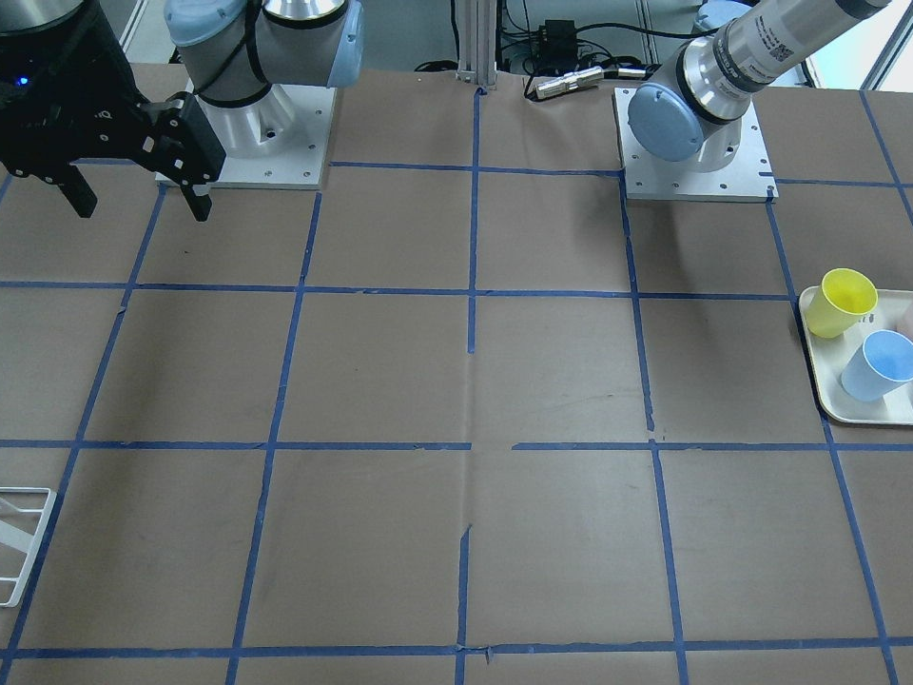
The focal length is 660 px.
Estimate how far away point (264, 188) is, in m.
1.046
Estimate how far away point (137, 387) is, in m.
0.871
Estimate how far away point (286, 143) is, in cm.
108.1
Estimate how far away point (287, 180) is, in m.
1.049
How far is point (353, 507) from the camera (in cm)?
80.5
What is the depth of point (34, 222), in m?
0.994
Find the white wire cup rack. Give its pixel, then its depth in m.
(19, 513), 0.778 m
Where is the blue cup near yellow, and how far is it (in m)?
(888, 360), 0.894 m
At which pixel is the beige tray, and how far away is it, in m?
(868, 372), 0.857 m
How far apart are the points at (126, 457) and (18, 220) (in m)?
0.452
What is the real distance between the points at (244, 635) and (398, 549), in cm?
18.5
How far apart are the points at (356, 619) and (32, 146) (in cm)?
56.6
